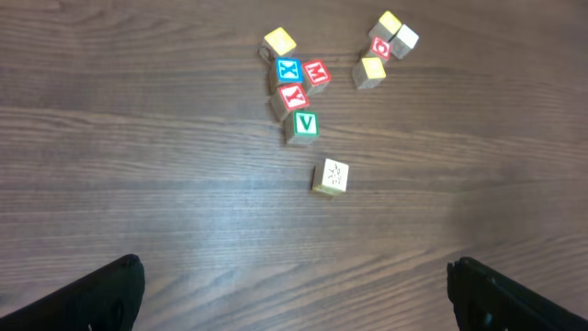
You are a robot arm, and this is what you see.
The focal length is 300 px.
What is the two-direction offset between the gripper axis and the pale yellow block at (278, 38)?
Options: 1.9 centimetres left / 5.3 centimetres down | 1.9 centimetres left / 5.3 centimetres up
1.9 centimetres left / 5.3 centimetres up

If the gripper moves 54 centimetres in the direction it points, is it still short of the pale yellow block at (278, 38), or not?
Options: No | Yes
No

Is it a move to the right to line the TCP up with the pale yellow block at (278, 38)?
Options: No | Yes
No

